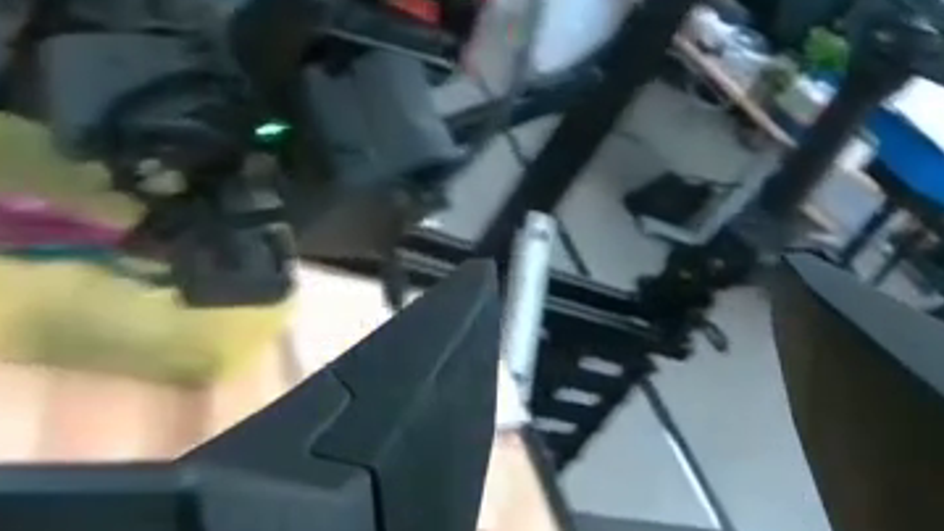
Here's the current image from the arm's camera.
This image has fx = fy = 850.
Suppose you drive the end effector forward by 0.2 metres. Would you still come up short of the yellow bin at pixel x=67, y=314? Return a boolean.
True
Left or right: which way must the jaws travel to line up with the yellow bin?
Left
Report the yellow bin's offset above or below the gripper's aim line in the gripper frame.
0.175 metres down
